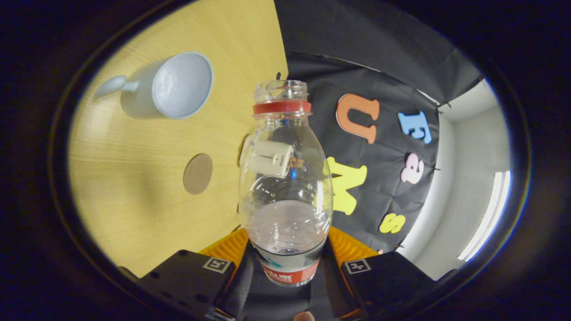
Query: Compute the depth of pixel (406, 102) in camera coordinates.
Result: 32.1 in
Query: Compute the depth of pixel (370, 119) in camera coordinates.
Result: 32.4 in
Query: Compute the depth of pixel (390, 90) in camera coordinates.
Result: 31.7 in
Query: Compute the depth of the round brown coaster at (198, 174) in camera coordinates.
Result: 13.8 in
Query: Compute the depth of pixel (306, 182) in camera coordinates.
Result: 3.3 in
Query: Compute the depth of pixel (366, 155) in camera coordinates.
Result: 32.4 in
